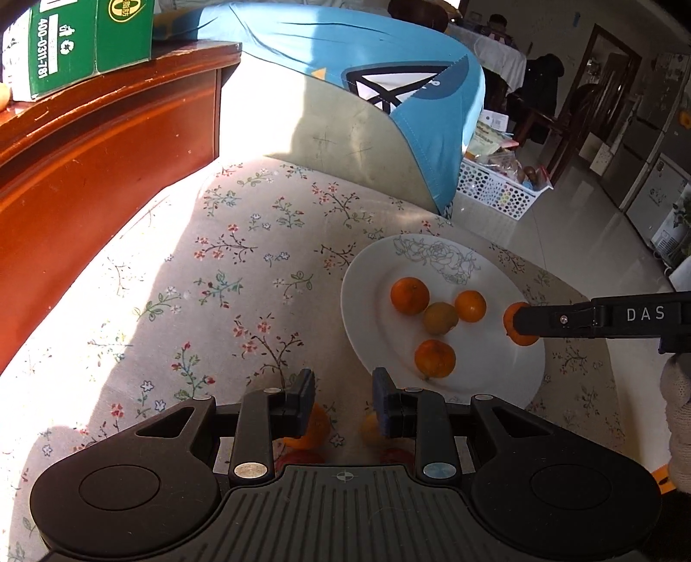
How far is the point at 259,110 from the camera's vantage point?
1.155ft

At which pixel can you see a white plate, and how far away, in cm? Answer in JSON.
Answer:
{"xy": [380, 303], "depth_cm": 27.0}

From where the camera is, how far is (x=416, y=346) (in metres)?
0.254

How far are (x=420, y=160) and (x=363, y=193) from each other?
0.079m

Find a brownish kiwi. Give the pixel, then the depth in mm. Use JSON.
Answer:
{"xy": [439, 319], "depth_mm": 249}

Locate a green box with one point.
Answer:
(82, 43)

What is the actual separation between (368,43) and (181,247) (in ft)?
0.938

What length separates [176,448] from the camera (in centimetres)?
6.3

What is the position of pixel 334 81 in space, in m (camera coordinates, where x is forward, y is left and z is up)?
(0.300, 0.013, 0.241)

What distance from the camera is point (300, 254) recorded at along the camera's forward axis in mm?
297

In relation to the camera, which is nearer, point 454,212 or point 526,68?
point 454,212

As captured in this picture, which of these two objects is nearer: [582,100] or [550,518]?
[550,518]

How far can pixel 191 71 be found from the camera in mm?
240

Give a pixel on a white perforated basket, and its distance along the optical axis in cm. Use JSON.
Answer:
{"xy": [497, 190], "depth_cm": 111.1}

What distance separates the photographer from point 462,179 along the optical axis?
1.140m

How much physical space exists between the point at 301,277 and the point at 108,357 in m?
0.177

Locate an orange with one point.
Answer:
[315, 428]

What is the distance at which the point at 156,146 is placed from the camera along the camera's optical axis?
0.272m

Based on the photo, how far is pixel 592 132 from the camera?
2.533m

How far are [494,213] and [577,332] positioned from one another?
3.900 ft

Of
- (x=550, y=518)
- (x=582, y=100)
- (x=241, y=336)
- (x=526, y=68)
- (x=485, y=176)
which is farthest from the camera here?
(x=526, y=68)

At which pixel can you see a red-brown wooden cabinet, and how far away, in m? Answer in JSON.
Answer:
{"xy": [87, 173], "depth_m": 0.198}

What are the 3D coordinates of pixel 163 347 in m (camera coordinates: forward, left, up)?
(0.211, 0.136, -0.036)
